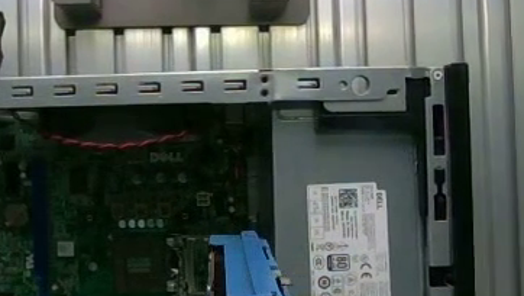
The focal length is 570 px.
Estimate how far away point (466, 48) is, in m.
0.470
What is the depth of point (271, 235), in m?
0.328
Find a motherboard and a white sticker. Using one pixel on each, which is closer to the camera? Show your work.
Motherboard: pixel (77, 234), depth ≈ 44.9 cm
White sticker: pixel (346, 215), depth ≈ 30.7 cm
Comparison: 30.7 < 44.9
Answer: white sticker
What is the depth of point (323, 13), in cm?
47.1
